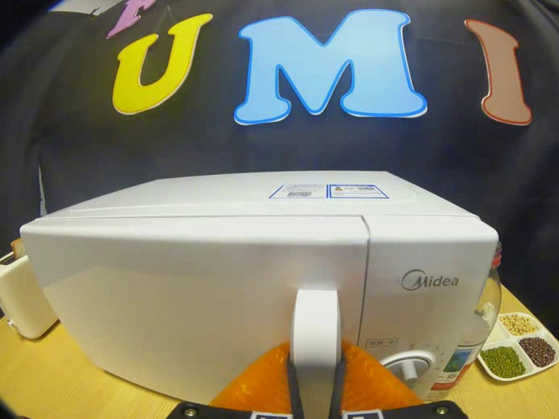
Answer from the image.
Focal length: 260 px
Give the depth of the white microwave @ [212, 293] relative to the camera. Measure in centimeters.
The white microwave @ [212, 293] sits about 12.3 centimetres away.
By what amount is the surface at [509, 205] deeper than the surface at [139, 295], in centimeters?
Just about 23.5 centimetres.
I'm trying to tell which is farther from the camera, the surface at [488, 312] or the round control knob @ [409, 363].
The farther one is the surface at [488, 312].
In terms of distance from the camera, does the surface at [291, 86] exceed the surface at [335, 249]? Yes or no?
yes
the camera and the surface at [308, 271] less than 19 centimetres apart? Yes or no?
yes
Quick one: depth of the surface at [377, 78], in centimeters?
I'd estimate 38.9 centimetres.
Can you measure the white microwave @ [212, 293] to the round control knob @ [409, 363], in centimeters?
Around 12.2 centimetres.
